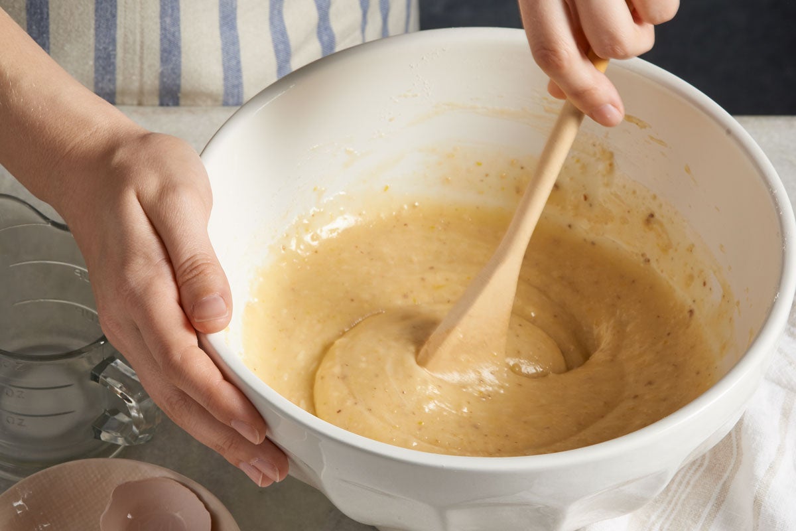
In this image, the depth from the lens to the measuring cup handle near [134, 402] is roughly 64.5 centimeters.
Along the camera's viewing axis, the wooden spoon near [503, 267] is 65.5 centimeters out.
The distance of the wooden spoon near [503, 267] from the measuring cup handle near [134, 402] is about 18.8 centimeters.
